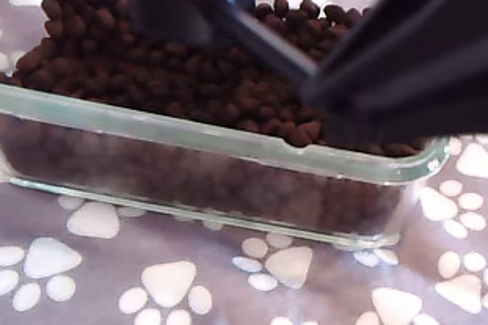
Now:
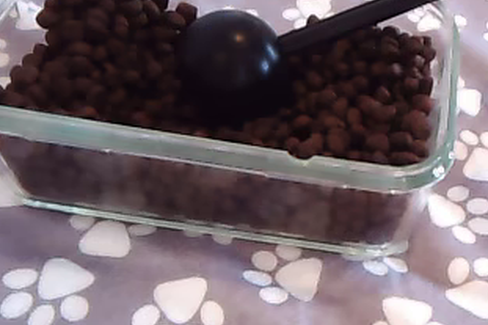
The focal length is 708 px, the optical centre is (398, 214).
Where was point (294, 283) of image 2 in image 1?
[283, 271]
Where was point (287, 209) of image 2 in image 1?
[280, 197]
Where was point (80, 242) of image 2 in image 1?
[68, 222]
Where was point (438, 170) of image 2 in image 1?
[433, 164]
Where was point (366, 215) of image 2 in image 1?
[359, 206]
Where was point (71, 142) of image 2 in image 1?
[62, 121]
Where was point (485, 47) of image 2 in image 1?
hidden
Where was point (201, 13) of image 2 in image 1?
out of view
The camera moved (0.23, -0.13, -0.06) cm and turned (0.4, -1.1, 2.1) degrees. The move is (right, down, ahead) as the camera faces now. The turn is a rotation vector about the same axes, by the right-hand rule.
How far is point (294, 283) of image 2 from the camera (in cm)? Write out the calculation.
In image 1: (283, 271)
Lens distortion: small
With the camera's turn undone = (283, 271) rotated by (-0.4, 1.1, -2.1) degrees = (299, 280)
Disparity in x = 299 - 294 = 5 px, too small to triangulate
Depth by eye ≈ 28.4 cm
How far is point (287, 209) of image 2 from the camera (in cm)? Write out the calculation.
In image 1: (280, 197)
Lens distortion: small
With the camera's turn undone = (280, 197) rotated by (-0.4, 1.1, -2.1) degrees = (293, 206)
Disparity in x = 293 - 287 = 6 px, too small to triangulate
Depth by eye ≈ 27.2 cm
